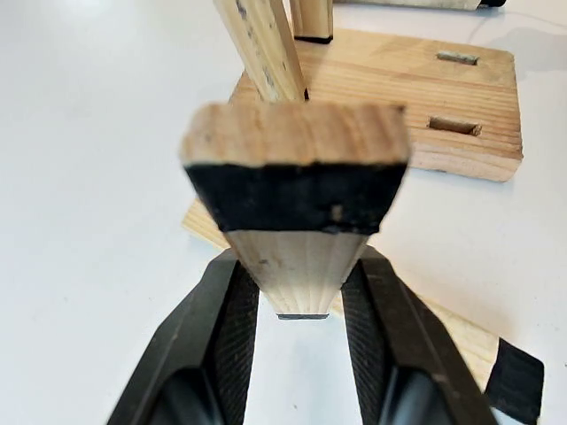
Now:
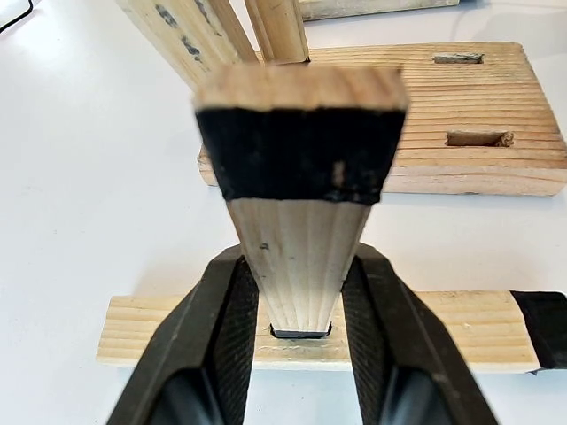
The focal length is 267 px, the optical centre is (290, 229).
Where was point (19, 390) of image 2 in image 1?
[93, 269]
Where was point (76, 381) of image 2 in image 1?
[133, 267]
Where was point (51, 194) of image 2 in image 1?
[120, 145]
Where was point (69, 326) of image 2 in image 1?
[130, 234]
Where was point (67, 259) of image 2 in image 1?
[130, 192]
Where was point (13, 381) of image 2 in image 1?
[88, 263]
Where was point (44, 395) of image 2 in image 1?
[110, 274]
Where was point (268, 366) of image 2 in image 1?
hidden
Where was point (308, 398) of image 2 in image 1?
hidden
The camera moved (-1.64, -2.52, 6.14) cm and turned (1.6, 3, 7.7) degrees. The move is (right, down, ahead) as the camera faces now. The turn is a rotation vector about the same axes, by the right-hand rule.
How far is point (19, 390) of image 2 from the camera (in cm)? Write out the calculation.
Same point in image 1: (93, 269)
Lens distortion: too large to triangulate
Depth by eye ~ 13.2 cm
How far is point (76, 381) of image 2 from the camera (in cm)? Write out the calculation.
Same point in image 1: (133, 267)
Lens distortion: small
Without the rotation = (133, 267) rotated by (-1.6, -3, -7.7) degrees = (120, 298)
Disparity in y = 298 - 381 = -83 px
Pixels from centre = 298 - 229 = 69 px
Depth = (focal length * move down - pixels from centre * move ahead) / disparity = (267 * (-2.52) - 69 * 6.14) / (-83) = (-672.84 - 423.66) / (-83) = -1096.5 / (-83) = 13.2 cm
